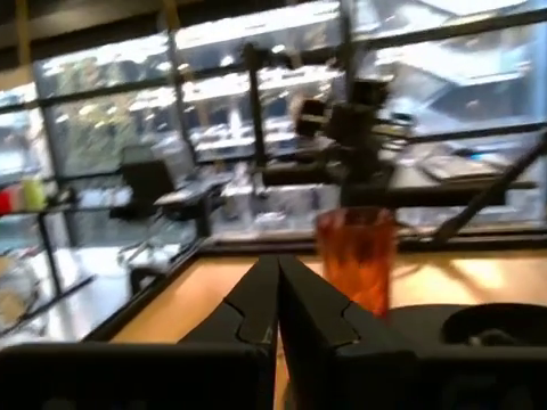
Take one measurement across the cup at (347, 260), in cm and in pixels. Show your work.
Actual size: about 8.0 cm
Edge pixels: (321, 259), (392, 262)
Size in pixels = sqrt((392 - 321)^2 + (262 - 259)^2) = 71 px
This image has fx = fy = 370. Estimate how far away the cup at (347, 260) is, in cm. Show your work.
Distance = focal length * actual size / size in pixels = 370 * 8.0 / 71 = 41.7 cm
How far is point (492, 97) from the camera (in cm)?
287.3
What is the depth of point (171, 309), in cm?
60.7
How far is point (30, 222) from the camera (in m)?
3.69
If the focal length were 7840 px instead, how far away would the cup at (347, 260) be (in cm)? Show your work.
Distance = focal length * actual size / size in pixels = 7840 * 8.0 / 71 = 883.4 cm
